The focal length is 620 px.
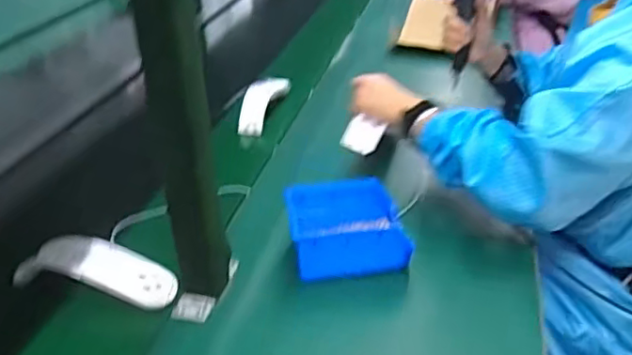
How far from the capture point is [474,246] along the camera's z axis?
0.777 m

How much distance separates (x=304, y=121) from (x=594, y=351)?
60.8 centimetres

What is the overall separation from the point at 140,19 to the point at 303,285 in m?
0.339

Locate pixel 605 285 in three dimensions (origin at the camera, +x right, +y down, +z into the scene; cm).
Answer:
(40.0, 15.0, 86.2)

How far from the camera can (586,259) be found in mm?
866

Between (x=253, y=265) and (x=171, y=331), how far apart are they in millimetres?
131

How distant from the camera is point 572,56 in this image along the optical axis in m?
0.761

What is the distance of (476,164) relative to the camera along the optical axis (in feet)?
2.384

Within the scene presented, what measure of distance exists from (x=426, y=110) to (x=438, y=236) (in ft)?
0.550

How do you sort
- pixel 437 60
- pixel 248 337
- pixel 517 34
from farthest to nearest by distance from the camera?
1. pixel 517 34
2. pixel 437 60
3. pixel 248 337

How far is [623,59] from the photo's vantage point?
697 mm

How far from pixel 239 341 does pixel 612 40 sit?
0.540 m

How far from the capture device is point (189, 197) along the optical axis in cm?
62.4

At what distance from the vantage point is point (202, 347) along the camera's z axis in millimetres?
628

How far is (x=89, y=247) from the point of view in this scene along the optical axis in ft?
2.410

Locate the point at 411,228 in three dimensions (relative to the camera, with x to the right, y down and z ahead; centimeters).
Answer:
(12.4, 6.6, 80.9)

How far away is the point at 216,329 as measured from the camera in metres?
0.654

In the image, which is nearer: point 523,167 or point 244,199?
point 523,167

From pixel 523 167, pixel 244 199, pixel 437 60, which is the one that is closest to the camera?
pixel 523 167

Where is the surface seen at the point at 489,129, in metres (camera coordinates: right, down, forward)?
(0.206, -0.057, 0.739)

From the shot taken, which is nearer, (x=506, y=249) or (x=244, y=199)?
(x=506, y=249)

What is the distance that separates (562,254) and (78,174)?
3.660ft

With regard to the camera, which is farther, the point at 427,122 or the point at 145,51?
the point at 427,122
